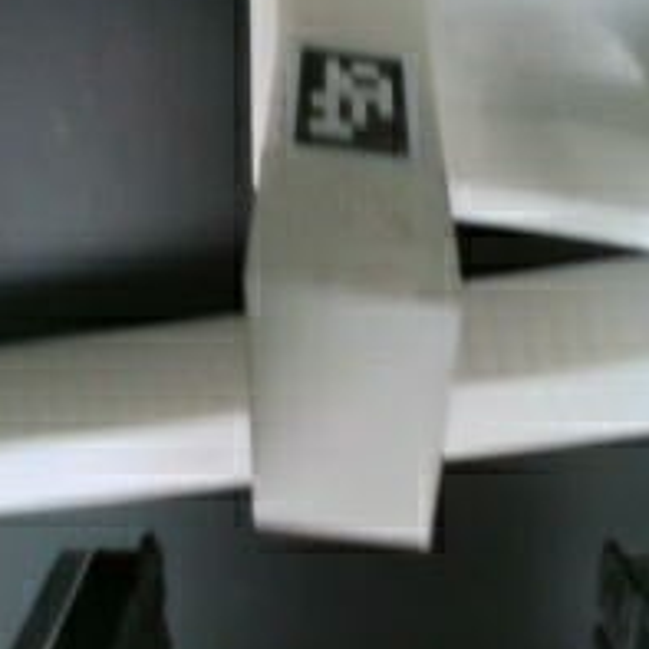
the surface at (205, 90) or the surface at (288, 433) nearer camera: surface at (288, 433)
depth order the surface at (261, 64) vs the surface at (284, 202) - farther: surface at (261, 64)
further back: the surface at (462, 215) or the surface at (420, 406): surface at (462, 215)
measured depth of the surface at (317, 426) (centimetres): 8
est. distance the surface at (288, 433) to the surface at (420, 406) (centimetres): 2
